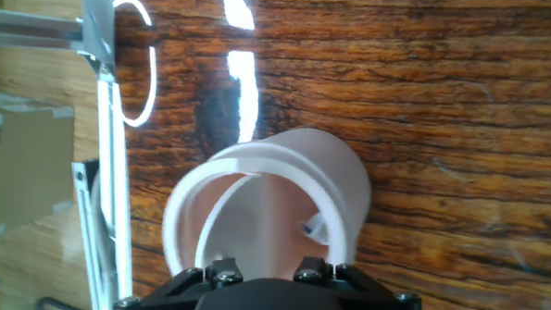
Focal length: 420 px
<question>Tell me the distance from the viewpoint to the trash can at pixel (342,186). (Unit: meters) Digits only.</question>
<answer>0.317</answer>
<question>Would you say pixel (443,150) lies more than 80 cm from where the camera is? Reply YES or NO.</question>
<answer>NO</answer>
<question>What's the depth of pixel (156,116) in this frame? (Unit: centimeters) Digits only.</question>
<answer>49.1</answer>
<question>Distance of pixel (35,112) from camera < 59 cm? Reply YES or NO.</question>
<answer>NO</answer>
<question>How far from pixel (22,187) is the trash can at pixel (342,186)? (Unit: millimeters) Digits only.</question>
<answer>1518</answer>
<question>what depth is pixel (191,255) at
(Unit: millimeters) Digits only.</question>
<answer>316</answer>
